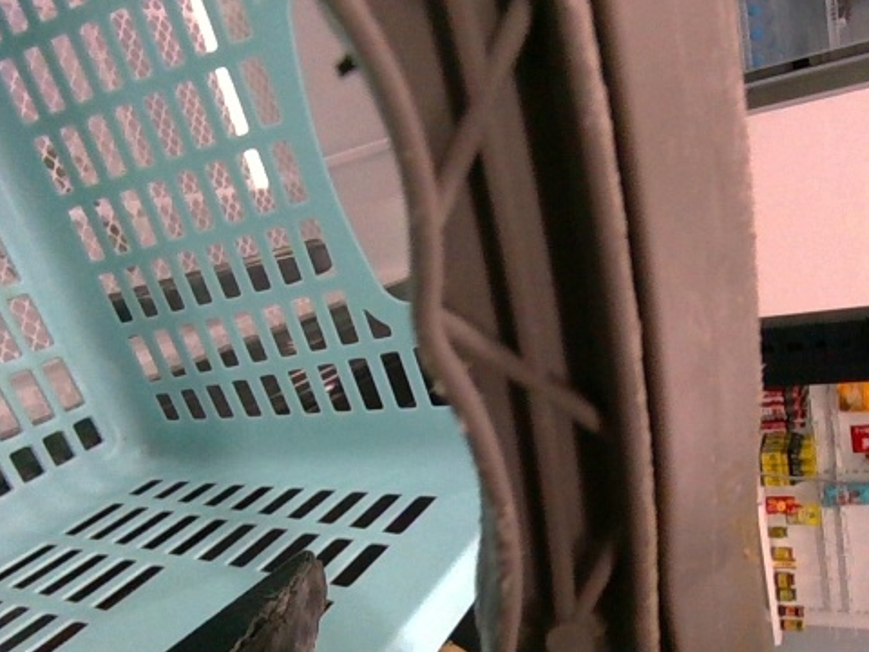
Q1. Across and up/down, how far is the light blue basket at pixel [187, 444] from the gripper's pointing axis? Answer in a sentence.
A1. The sideways and vertical offset from the gripper's axis to the light blue basket at pixel [187, 444] is 17.1 cm left and 9.9 cm down.

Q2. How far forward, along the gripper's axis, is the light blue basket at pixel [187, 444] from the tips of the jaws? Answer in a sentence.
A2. The remaining forward travel before the fingers are even with the light blue basket at pixel [187, 444] is 20.3 cm.

